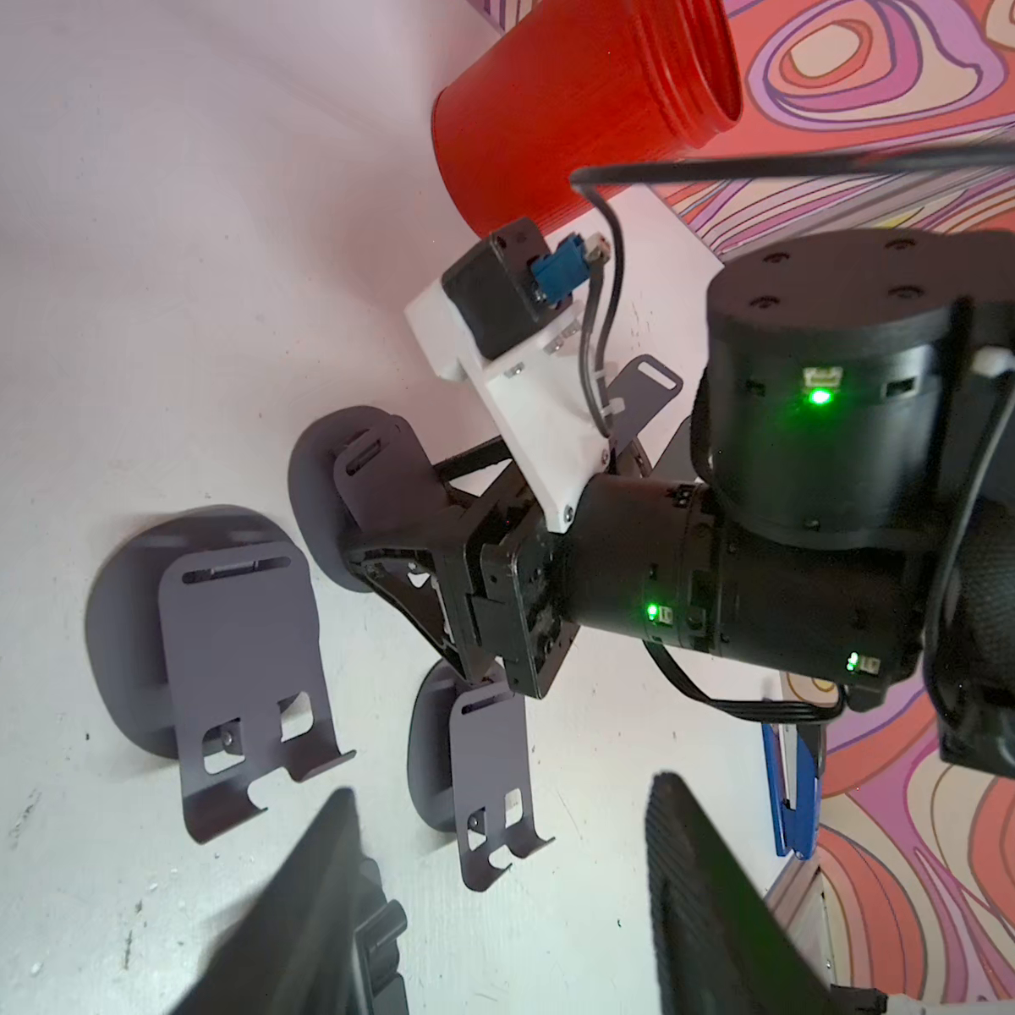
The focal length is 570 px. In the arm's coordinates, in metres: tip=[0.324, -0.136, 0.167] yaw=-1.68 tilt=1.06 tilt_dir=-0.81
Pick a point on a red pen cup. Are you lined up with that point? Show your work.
Red pen cup: at (614, 79)
Spot straight below the gripper: (145, 740)
Error right in the picture: about 0.136 m
Error up in the picture: about 0.293 m
Picture right, in the arm's axes = (cos(yaw), sin(yaw)) = (cos(-1.68), sin(-1.68)) = (-0.109, -0.994)
Picture up, in the arm's axes = (-sin(yaw), cos(yaw)) = (0.994, -0.109)
Move = error right * picture right + error up * picture up = 0.136 * (-0.109, -0.994) + 0.293 * (0.994, -0.109) = (0.276, -0.167) m
Target = tip + move = (0.324, -0.136) + (0.276, -0.167) = (0.600, -0.303) m
Length of the move = sqrt(0.276^2 + (-0.167)^2) = 0.323 m
Lined up (within 0.02 m)? 0.323 >= 0.02, so no
